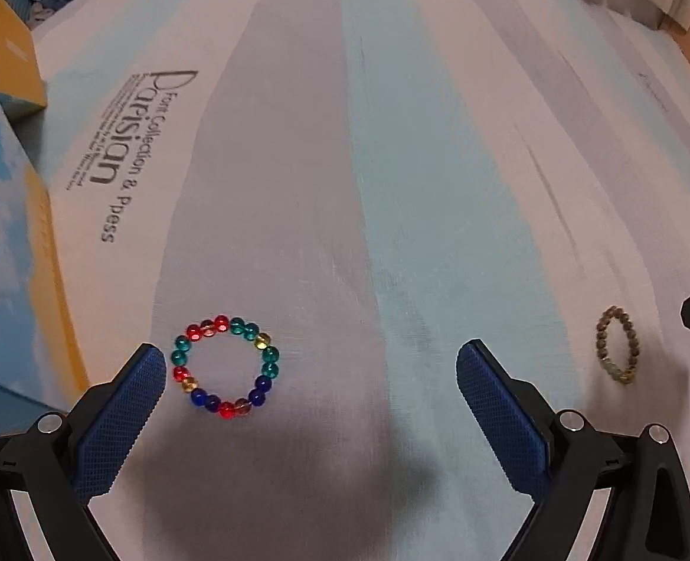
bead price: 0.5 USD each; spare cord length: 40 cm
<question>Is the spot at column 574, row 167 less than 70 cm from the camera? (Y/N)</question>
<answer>Y</answer>
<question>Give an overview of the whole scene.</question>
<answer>A gripper with dark blue pads is held over a pale striped cloth with some printed lettering on it. Two loops of beads lie on the cloth, one brightly multicoloured and the other brownish. Part of a blue and yellow object shows at the left edge.</answer>
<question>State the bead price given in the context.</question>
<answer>0.5 USD each</answer>
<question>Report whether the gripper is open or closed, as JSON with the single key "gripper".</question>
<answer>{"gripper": "open"}</answer>
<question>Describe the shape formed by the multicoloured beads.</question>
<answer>A round ring</answer>
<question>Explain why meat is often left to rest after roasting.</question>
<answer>Resting lets the meat hold on to more of its juices when it is cut.</answer>
